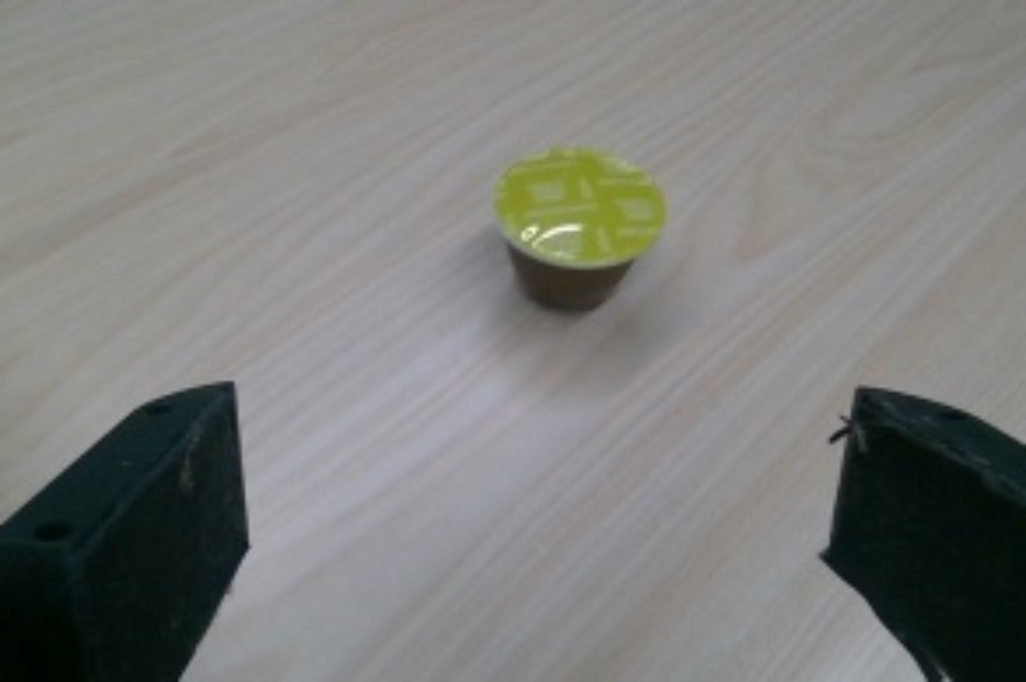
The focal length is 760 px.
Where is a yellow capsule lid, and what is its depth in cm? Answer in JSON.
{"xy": [579, 204], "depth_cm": 23.7}
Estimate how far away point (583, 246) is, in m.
0.228
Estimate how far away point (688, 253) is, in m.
0.277
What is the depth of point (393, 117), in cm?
32.2
